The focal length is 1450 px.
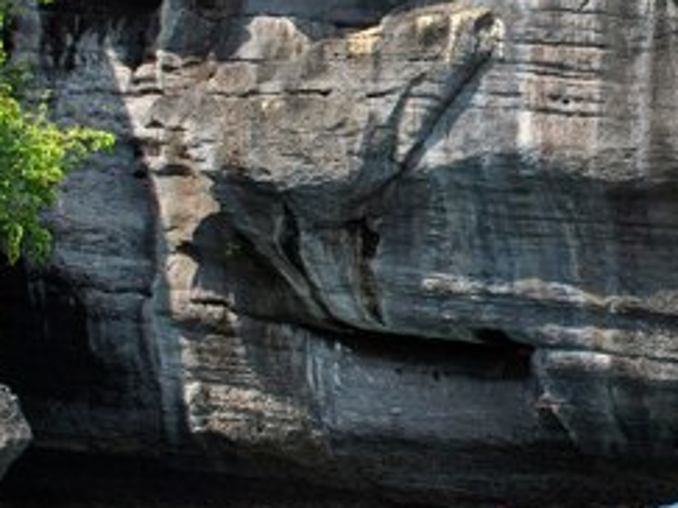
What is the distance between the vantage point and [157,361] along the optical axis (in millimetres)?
20031

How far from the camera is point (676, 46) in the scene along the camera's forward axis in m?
17.8

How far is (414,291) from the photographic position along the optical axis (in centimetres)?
1868

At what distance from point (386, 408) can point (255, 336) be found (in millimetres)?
2015

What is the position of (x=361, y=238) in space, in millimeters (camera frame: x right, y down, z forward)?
(296, -201, 18868)

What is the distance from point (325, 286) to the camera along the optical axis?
1909 cm

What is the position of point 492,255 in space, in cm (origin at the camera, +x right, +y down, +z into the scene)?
(195, 2, 1842)

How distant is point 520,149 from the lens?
17.8m

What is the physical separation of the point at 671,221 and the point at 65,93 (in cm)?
833

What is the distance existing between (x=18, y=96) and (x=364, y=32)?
4.44 metres

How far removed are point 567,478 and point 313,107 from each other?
624 centimetres

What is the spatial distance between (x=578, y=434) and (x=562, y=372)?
1.04 metres

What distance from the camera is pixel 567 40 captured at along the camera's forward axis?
58.8ft

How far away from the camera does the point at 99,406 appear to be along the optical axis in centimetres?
2041

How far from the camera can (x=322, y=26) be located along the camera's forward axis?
2012 centimetres

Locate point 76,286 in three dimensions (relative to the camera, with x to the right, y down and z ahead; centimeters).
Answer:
(-342, 40, 1989)

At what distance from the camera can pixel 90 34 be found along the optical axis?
20274mm

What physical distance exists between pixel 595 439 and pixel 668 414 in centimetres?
110
